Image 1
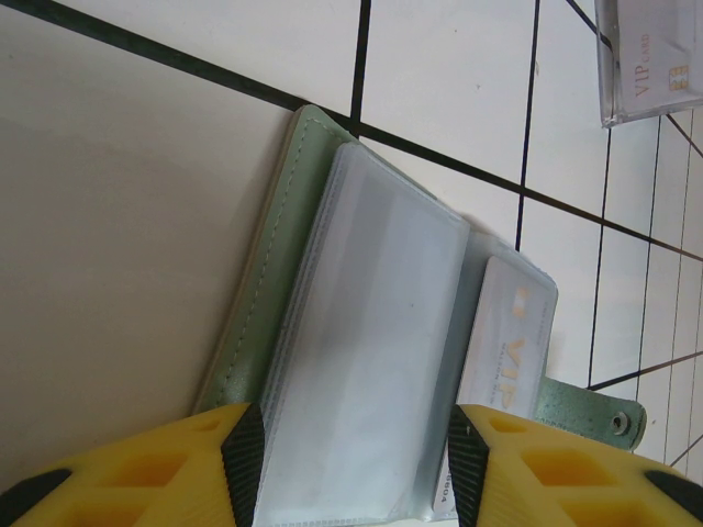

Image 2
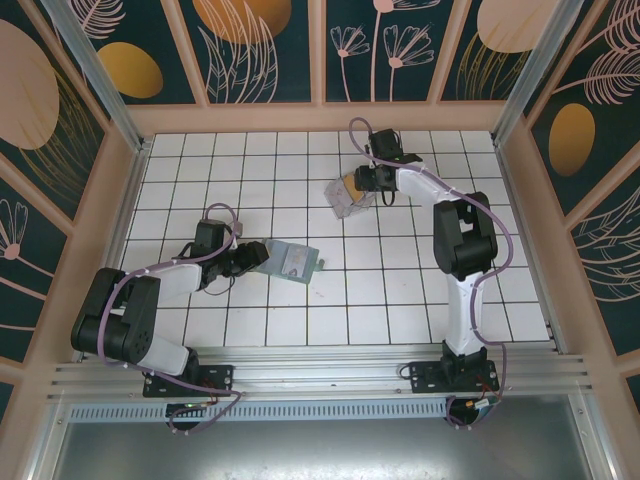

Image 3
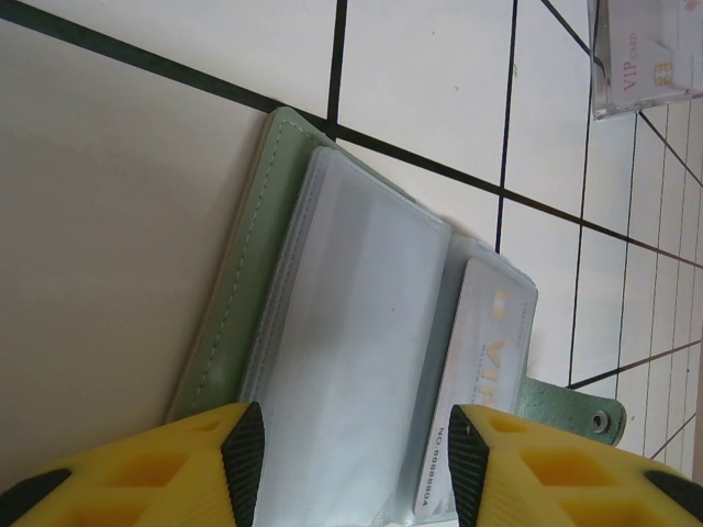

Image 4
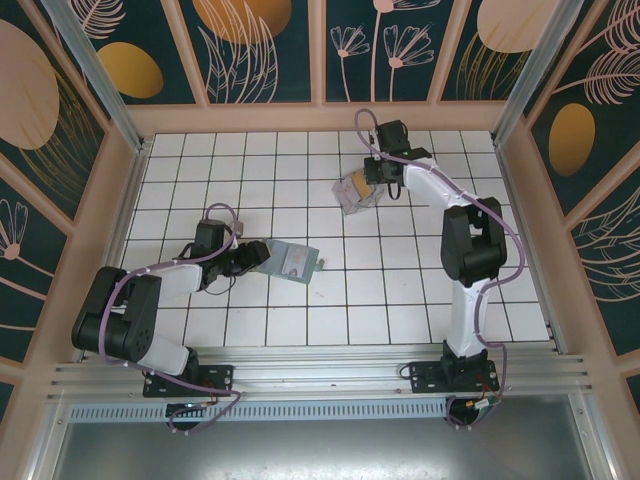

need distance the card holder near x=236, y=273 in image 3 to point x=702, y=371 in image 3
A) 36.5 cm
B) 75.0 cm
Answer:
B)
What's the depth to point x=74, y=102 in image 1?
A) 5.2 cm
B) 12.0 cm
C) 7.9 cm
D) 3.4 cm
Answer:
C)
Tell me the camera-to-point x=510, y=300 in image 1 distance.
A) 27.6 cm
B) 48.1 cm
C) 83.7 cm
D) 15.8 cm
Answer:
D)
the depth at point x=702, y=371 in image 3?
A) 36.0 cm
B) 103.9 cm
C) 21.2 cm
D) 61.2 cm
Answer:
D)
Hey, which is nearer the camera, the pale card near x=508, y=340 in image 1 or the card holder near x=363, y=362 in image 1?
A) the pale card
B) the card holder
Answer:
B)
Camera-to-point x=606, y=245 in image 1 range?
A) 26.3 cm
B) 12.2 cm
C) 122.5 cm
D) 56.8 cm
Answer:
A)
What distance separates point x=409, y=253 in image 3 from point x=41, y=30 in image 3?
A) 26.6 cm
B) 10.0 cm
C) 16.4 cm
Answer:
B)
